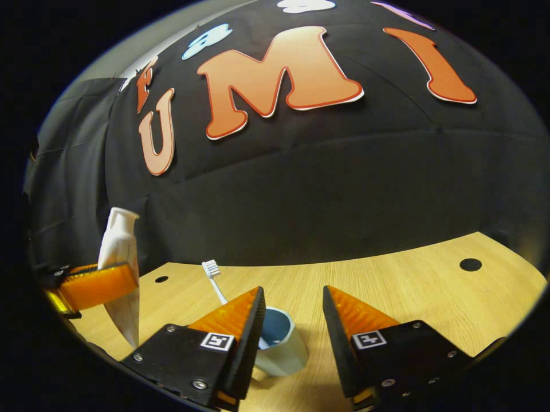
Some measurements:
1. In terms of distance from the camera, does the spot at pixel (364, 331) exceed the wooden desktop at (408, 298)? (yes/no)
no
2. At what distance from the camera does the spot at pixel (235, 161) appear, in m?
It's 0.412 m away.
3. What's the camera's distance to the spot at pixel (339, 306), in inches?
The depth is 4.0 in.
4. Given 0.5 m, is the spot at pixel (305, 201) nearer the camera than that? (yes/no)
yes
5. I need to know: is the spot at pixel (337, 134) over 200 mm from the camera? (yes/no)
yes
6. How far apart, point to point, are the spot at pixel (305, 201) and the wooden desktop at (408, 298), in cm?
I'd say 29.7 cm.
